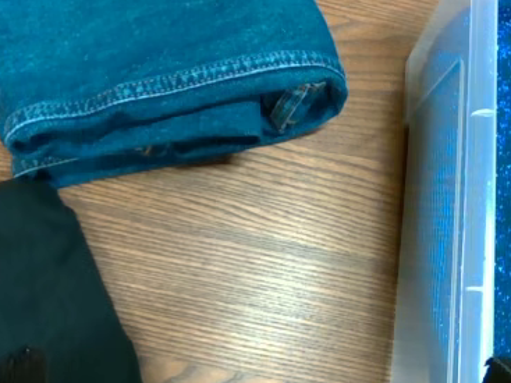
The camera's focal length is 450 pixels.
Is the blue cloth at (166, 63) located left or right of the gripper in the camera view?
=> left
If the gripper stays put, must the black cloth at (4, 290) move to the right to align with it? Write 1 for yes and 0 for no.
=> 1
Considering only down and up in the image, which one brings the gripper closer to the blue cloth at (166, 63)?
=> up
